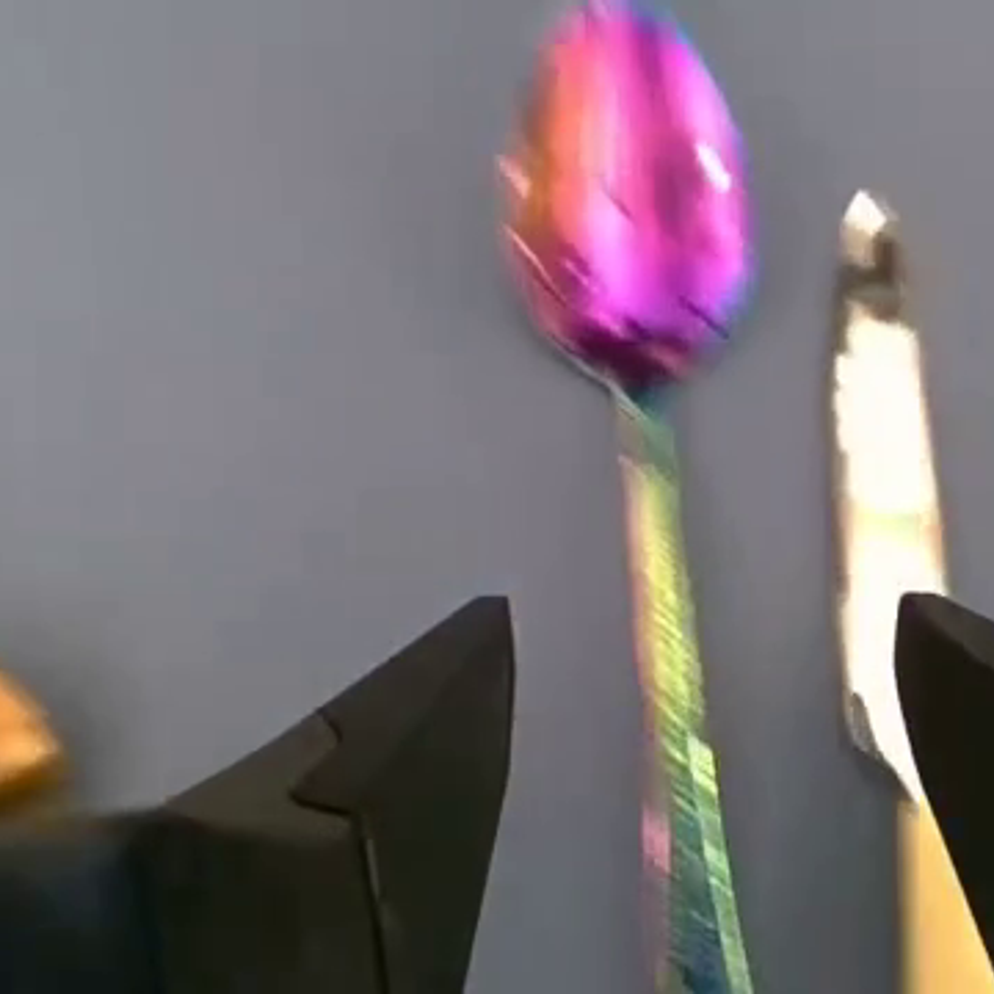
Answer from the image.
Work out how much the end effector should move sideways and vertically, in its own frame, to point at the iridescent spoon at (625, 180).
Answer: 0.8 centimeters to the left and 5.2 centimeters up
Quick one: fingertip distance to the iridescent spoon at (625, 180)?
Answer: 7.7 centimeters
